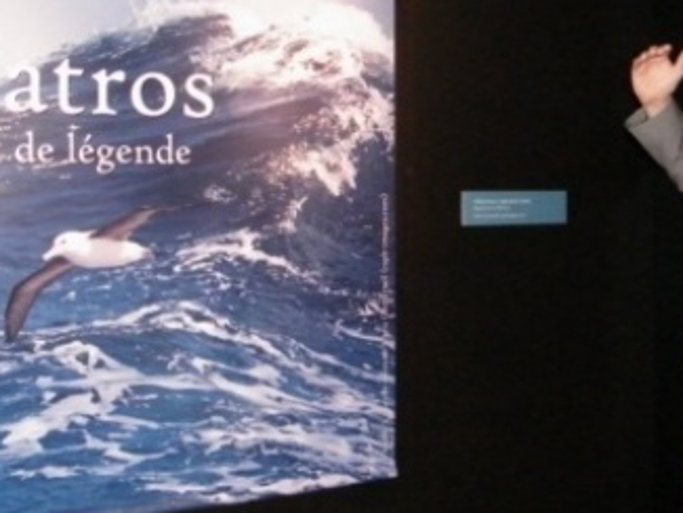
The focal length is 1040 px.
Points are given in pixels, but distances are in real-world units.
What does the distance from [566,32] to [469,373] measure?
1119 millimetres

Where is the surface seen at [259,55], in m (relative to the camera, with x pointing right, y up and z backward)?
(-0.21, 0.52, -2.68)

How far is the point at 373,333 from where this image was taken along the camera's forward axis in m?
2.88

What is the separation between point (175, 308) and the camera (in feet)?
8.59

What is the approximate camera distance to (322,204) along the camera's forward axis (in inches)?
110

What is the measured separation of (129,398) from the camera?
2581 mm

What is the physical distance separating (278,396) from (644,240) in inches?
55.9

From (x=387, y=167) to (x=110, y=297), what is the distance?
83cm

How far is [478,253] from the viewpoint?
3.09 meters

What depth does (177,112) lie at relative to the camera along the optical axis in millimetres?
2596

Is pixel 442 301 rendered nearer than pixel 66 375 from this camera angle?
No

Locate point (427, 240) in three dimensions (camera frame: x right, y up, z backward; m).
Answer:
(0.25, 0.05, -2.99)

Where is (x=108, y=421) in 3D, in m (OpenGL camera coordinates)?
(-0.56, -0.40, -2.56)

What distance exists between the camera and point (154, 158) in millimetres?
2576

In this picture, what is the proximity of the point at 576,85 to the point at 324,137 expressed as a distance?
3.12 ft

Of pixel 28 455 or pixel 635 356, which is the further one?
pixel 635 356

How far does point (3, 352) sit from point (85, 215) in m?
0.36

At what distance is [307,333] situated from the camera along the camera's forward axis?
110 inches

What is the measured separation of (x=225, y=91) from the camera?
2657 millimetres

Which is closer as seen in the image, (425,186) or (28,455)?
(28,455)

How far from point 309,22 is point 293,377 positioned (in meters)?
0.94
